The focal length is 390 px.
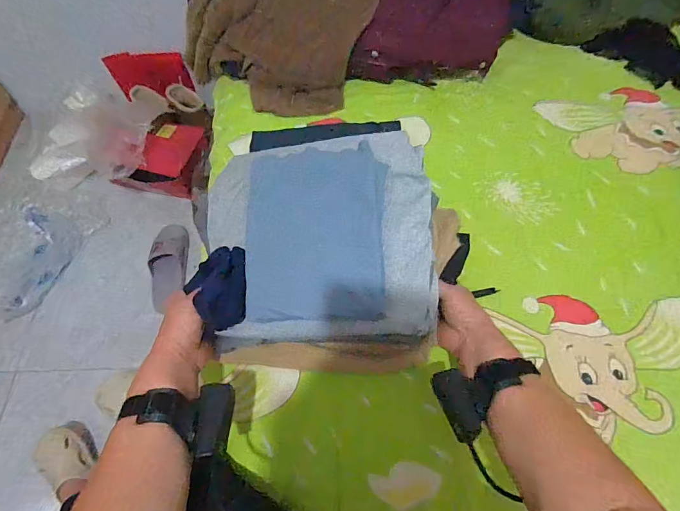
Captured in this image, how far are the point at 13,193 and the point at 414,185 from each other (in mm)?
1304

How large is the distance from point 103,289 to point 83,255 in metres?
0.12

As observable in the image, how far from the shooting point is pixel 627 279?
1.962ft

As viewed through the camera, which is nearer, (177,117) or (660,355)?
(660,355)

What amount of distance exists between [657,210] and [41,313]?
1.47 m

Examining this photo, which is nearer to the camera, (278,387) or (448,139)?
(278,387)

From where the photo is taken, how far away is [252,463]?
19.19 inches

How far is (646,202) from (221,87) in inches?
30.97

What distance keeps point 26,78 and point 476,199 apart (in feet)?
4.20

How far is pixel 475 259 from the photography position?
612 millimetres

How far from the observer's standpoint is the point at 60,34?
1.09 meters

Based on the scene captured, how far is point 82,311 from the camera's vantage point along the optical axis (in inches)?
45.26

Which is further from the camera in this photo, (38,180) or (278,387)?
(38,180)

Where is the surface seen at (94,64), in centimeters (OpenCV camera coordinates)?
(-78.9, -61.2, 119.3)

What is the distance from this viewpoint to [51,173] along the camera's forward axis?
1.20 meters

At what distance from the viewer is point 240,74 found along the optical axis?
2.435 ft

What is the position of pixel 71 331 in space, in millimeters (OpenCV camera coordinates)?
(-797, 224, 1121)

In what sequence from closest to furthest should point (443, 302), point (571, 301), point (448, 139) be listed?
point (443, 302) < point (571, 301) < point (448, 139)

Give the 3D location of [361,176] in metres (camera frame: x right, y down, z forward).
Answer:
(0.024, -0.091, 0.446)

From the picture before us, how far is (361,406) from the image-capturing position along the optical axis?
51.9 centimetres

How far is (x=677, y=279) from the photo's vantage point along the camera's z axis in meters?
0.59

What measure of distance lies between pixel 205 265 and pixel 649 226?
66.6 centimetres

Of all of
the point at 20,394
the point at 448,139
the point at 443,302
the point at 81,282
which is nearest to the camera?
the point at 443,302
